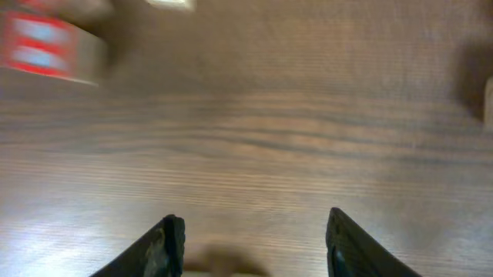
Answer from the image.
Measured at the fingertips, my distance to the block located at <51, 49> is 6 inches.
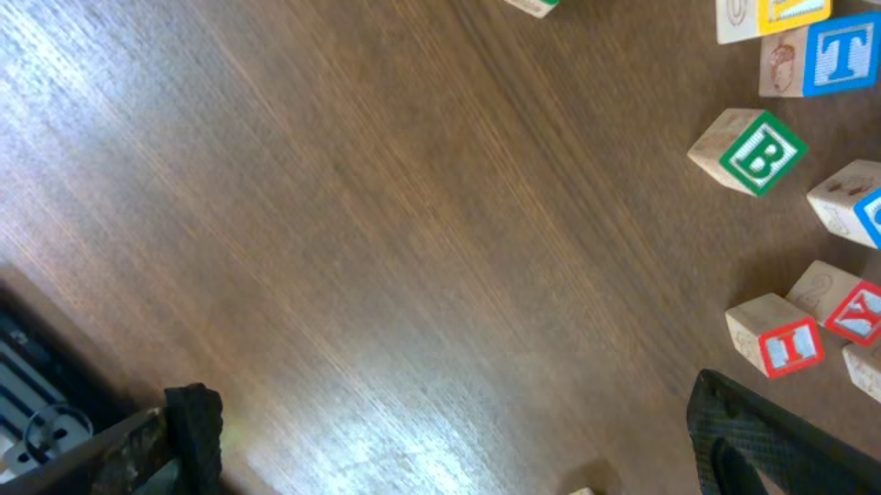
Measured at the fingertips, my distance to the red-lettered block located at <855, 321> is 10 inches.
